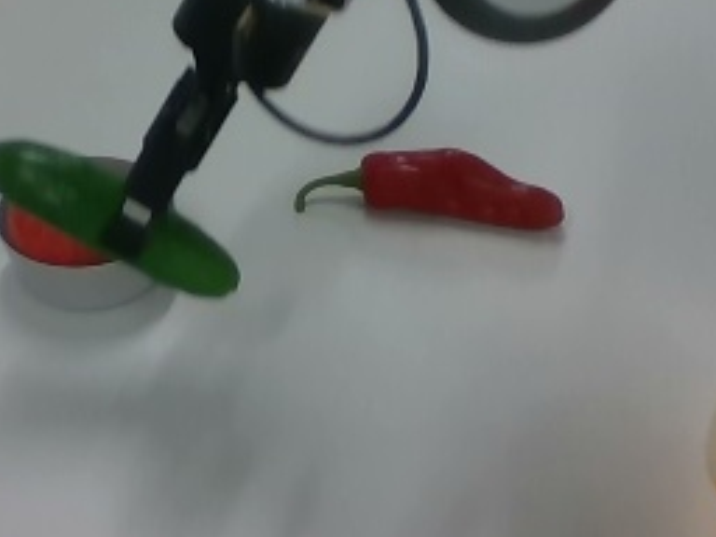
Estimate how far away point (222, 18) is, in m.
0.899
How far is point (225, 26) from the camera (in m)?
0.900
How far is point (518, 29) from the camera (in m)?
0.798
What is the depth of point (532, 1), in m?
0.779
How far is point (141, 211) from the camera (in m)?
0.944
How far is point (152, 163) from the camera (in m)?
0.907
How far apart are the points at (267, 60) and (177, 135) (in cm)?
6.4
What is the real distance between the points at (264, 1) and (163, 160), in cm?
11.0
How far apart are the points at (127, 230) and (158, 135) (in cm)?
7.8
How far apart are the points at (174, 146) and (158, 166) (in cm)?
1.7
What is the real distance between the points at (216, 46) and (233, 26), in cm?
1.4
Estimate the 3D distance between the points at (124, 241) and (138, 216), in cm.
1.8
